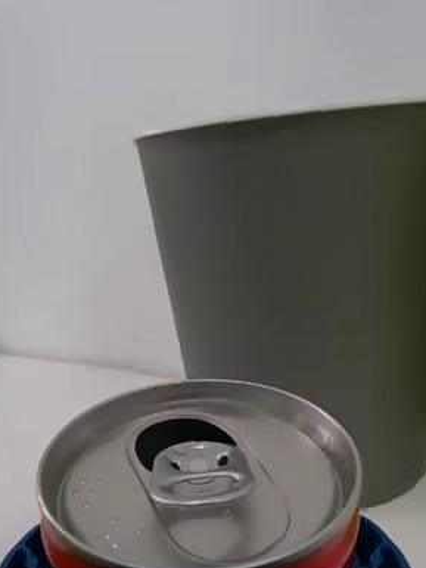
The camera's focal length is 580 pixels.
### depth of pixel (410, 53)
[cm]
40.7 cm

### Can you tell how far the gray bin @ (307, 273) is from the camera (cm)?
29.7 cm

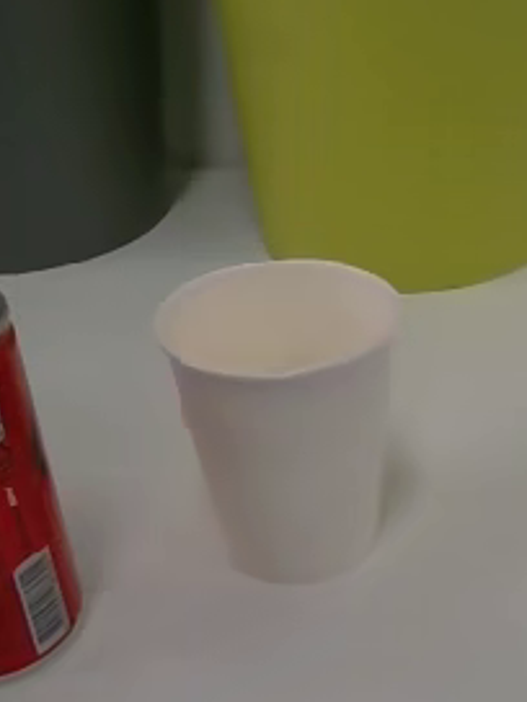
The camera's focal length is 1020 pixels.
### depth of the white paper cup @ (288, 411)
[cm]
27.1 cm

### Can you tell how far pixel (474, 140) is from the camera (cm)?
44.8 cm

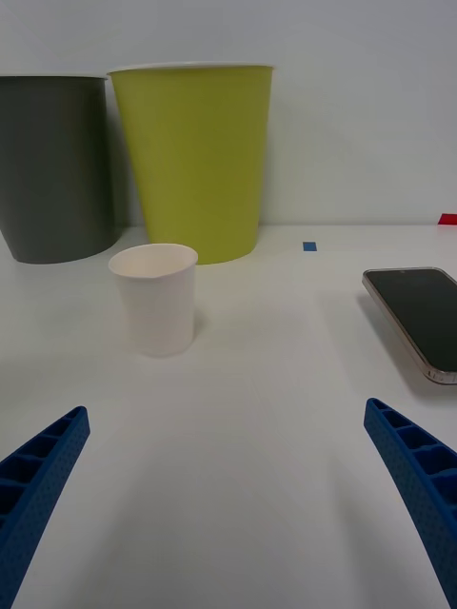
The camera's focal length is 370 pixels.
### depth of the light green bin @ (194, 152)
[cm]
42.6 cm

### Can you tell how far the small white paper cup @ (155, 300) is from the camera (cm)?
28.7 cm

